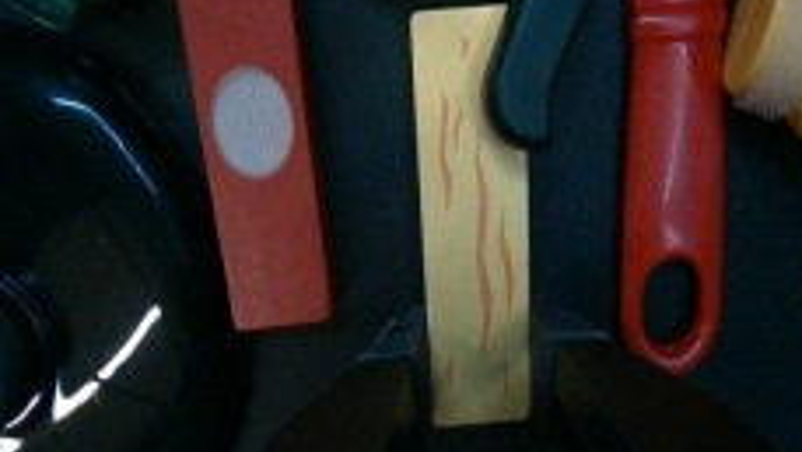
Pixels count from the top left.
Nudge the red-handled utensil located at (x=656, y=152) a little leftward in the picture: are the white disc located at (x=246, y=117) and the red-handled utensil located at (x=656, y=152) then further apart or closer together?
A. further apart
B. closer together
B
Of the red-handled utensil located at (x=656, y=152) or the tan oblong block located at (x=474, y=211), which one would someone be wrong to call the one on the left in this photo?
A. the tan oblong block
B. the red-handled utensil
B
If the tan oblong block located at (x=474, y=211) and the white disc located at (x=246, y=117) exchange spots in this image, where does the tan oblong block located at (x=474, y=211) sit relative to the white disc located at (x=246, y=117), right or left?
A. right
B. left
B
